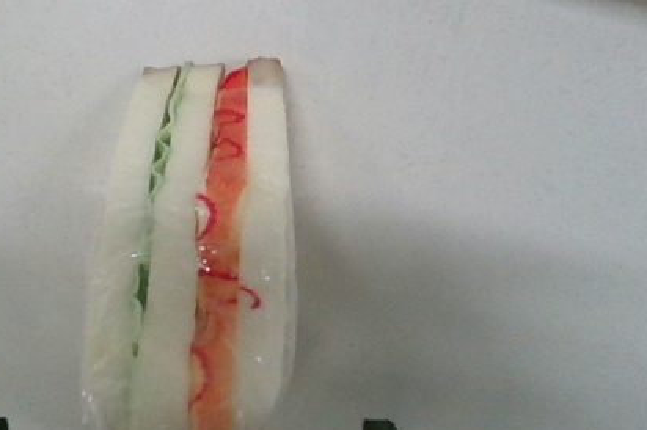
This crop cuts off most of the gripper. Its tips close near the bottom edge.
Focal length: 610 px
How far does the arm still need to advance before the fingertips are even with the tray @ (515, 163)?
54 millimeters
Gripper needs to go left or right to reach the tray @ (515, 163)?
Right
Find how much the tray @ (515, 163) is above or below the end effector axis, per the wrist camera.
Up 68 millimeters
